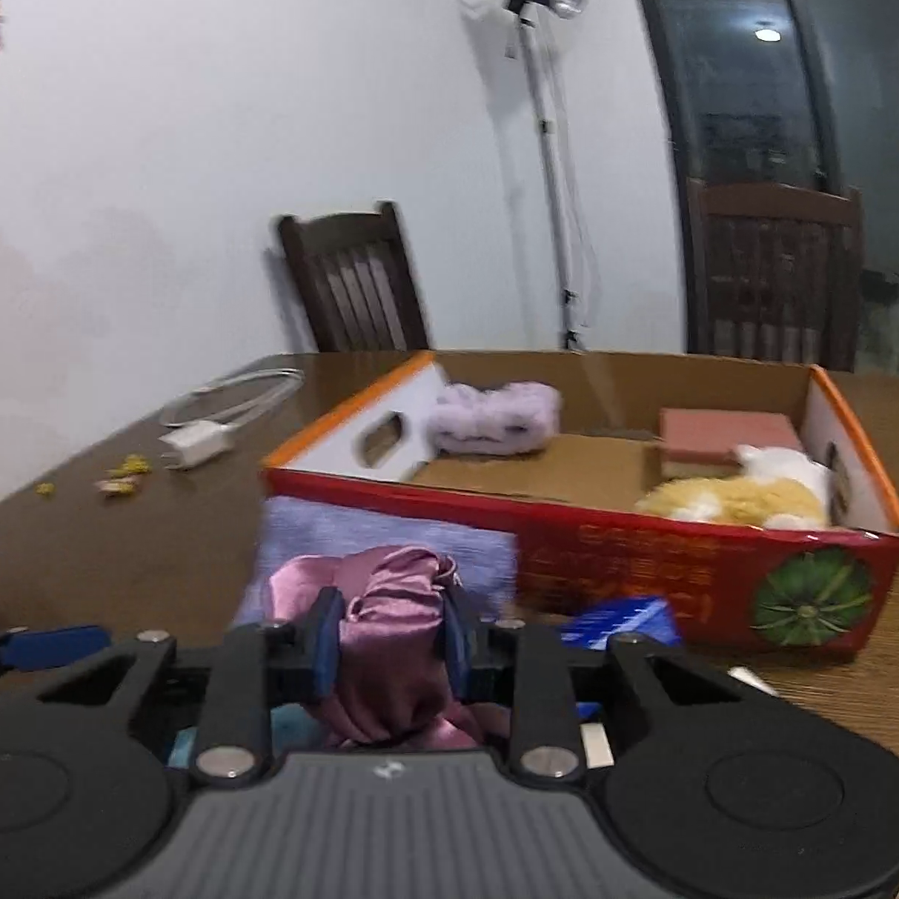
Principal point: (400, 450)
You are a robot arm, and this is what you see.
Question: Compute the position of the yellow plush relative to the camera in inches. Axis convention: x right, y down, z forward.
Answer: (6.5, 0.5, 8.8)

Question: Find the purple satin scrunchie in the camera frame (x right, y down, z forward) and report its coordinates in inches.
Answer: (-0.1, 1.4, 5.2)

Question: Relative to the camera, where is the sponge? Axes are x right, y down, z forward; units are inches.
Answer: (8.9, -1.0, 12.7)

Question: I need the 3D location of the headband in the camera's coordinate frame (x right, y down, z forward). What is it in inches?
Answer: (3.1, -1.7, 16.0)

